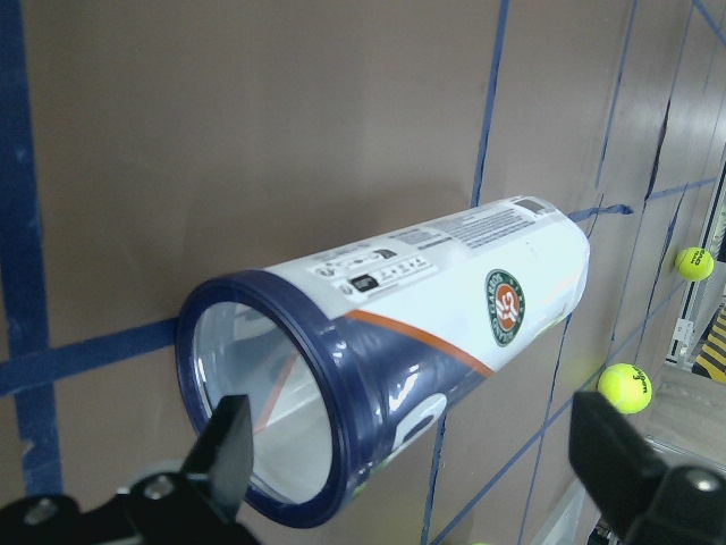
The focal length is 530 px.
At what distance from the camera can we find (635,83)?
51.9 centimetres

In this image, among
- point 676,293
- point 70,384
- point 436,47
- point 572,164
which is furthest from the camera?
point 676,293

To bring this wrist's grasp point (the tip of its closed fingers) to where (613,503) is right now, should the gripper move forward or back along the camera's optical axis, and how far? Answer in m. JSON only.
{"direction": "back", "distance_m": 0.042}

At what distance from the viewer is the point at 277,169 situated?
19.3 cm

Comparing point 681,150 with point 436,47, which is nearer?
point 436,47

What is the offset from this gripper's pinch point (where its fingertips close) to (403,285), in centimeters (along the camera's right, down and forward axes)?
(-0.1, -3.4, 1.2)

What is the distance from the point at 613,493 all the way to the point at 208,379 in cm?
12.5

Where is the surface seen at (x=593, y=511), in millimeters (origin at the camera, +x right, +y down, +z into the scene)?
(393, 427, 938)

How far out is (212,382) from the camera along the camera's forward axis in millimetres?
179

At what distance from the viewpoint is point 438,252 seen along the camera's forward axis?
197mm

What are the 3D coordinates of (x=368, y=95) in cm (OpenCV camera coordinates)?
(-0.2, -7.3, 22.1)

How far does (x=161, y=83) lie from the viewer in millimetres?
152

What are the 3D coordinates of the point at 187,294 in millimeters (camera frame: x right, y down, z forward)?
(-62, 8, 177)

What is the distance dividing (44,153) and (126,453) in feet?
0.324

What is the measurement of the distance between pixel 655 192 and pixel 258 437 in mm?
706

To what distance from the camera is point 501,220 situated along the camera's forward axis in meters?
0.244

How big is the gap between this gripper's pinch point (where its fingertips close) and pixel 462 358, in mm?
30

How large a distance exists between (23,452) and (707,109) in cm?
102.8

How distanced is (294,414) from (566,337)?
44.2 cm

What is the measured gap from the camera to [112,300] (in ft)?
0.516

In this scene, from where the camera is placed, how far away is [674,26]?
22.67 inches

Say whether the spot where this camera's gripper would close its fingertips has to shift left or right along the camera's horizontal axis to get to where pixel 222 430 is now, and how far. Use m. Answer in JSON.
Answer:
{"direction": "left", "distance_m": 0.046}

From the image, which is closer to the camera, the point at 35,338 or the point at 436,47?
the point at 35,338

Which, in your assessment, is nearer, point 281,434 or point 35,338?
point 35,338

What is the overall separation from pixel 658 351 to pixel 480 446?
955mm

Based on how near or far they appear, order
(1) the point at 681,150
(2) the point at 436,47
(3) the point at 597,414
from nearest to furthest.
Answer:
(3) the point at 597,414 < (2) the point at 436,47 < (1) the point at 681,150

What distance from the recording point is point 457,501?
0.431m
